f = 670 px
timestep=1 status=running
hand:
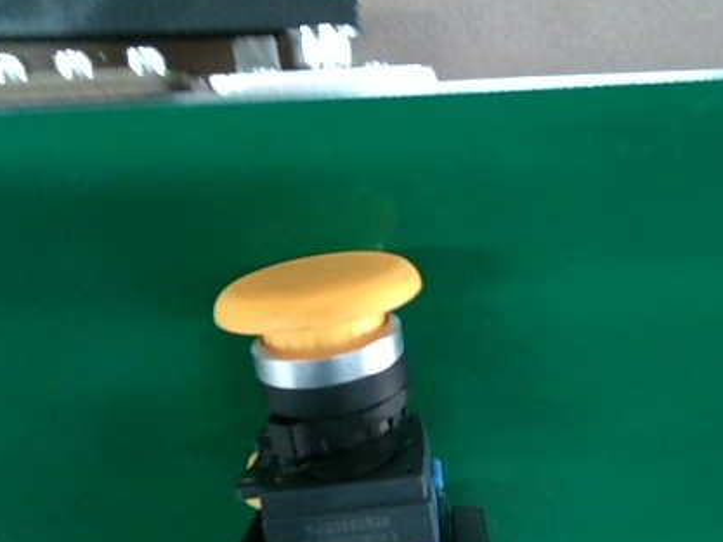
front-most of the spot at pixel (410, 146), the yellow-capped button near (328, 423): the yellow-capped button near (328, 423)
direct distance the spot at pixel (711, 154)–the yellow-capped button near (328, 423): 104 millimetres
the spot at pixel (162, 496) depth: 164 millimetres
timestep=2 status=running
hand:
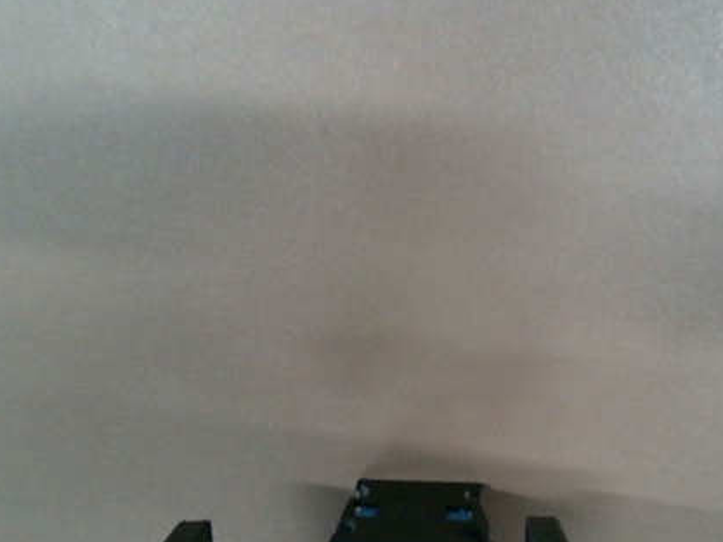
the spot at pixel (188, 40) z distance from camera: 150 millimetres
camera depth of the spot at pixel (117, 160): 160 millimetres
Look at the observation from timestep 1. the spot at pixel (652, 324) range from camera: 156 millimetres
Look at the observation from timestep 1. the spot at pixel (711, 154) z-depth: 147 millimetres
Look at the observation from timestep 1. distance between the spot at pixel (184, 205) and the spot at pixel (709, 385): 132 millimetres
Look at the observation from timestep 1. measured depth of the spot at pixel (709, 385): 160 millimetres
